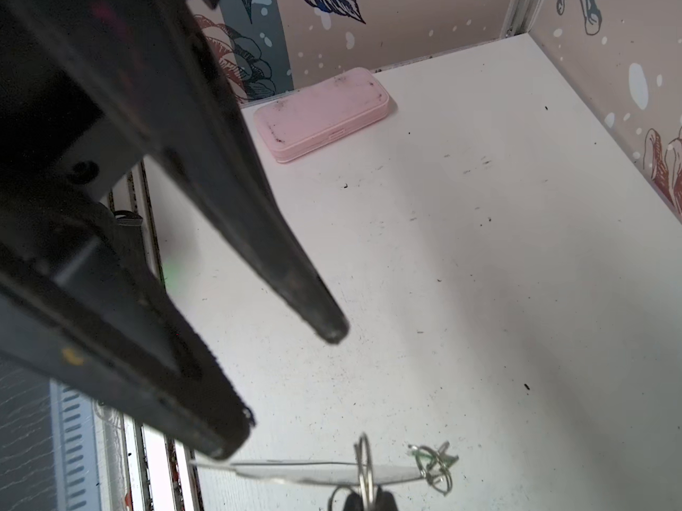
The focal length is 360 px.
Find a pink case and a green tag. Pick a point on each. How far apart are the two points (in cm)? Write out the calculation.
Pink case: at (323, 113), depth ≈ 54.3 cm
Green tag: at (435, 463), depth ≈ 38.6 cm
Difference across the image ≈ 45.4 cm
Depth difference = 54.3 - 38.6 = 15.7 cm
Distance = sqrt(difference across the image^2 + depth difference^2) = sqrt(45.4^2 + 15.7^2) = 48.0 cm
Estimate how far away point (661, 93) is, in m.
0.528
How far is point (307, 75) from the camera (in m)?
0.652
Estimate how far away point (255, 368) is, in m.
0.427
